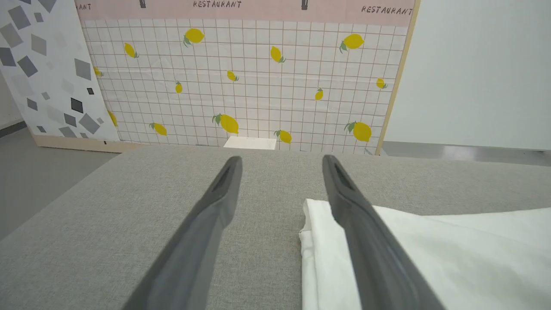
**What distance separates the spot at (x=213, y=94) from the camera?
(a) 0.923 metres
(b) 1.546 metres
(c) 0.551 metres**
(a)

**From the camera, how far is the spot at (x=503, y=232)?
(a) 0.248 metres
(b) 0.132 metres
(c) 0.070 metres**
(a)

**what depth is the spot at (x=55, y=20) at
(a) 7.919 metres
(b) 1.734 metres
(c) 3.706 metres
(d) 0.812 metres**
(d)

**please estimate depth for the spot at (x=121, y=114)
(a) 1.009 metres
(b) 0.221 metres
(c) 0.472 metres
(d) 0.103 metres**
(a)

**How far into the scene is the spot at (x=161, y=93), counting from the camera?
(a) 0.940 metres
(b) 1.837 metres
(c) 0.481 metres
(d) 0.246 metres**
(a)

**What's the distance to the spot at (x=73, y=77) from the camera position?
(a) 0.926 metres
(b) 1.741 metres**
(a)

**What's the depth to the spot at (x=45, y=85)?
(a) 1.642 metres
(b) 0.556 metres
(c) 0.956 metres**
(c)

